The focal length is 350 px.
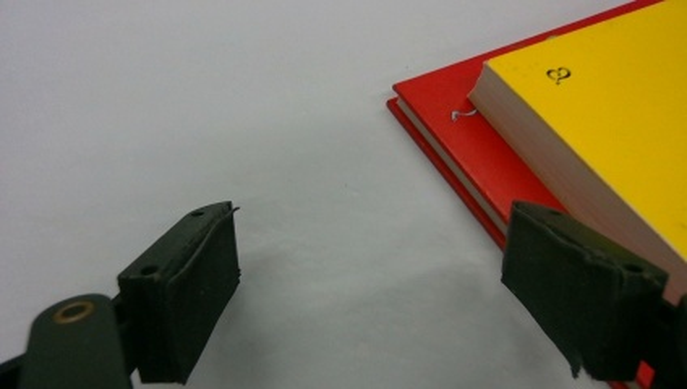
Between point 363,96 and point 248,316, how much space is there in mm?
96

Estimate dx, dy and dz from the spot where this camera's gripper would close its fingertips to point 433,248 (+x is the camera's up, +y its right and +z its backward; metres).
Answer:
(-0.011, 0.019, -0.001)

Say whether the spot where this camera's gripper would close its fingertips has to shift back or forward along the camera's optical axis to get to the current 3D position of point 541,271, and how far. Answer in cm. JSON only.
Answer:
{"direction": "back", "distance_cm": 4.1}

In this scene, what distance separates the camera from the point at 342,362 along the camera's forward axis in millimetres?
96

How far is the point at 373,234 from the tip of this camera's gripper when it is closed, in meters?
0.007

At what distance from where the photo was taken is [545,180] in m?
0.11

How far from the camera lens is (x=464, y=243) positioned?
0.12 meters

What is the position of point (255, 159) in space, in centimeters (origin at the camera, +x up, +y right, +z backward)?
(1.3, -3.2, -12.8)

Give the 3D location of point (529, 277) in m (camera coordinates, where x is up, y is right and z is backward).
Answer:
(-0.018, 0.041, -0.076)

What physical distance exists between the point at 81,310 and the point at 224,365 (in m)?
0.05

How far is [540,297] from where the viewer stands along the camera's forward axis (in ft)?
0.24

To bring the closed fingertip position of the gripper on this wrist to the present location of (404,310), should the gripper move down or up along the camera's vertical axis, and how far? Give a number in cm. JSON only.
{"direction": "down", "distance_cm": 2.8}

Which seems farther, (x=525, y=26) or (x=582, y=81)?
(x=525, y=26)

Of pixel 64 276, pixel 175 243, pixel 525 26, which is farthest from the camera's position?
pixel 525 26

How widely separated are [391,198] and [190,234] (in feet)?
0.23

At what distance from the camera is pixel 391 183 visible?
0.13 metres

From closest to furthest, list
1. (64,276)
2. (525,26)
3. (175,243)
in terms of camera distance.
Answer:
(175,243) < (64,276) < (525,26)

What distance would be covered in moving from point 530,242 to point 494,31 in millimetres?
141

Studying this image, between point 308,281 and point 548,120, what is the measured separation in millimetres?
87

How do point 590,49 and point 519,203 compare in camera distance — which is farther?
point 590,49

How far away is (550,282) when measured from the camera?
69 millimetres

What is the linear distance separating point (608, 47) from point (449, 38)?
0.221 ft

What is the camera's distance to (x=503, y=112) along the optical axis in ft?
0.39

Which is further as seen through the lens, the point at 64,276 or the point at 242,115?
the point at 242,115

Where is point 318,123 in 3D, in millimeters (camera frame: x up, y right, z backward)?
(28, -9, -138)

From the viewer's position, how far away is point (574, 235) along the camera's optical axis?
6.6 cm

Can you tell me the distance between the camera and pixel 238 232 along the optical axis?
11.4 cm
